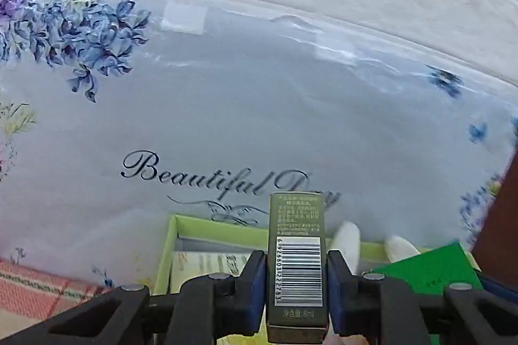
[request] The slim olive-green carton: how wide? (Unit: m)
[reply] 0.019 m
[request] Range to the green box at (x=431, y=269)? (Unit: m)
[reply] 0.198 m
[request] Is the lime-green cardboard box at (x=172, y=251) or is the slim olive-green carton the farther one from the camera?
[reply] the lime-green cardboard box
